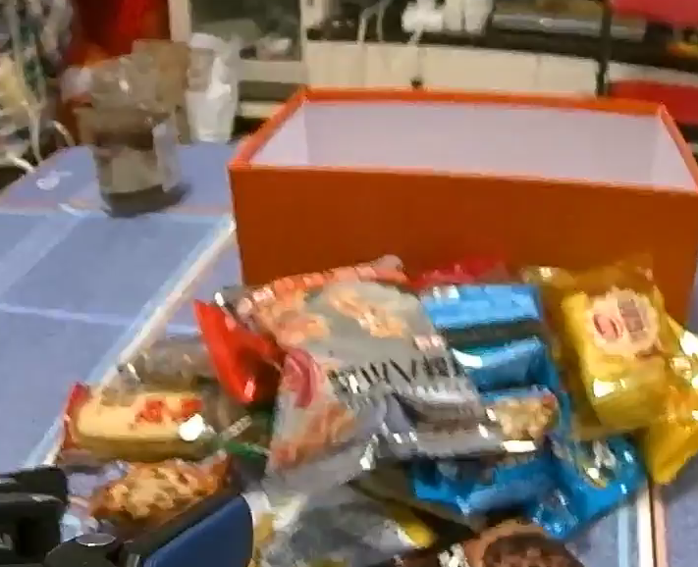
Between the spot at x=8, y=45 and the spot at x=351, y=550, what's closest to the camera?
the spot at x=351, y=550
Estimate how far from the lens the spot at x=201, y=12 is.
about 6.4ft
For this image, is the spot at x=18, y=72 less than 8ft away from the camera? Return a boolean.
true
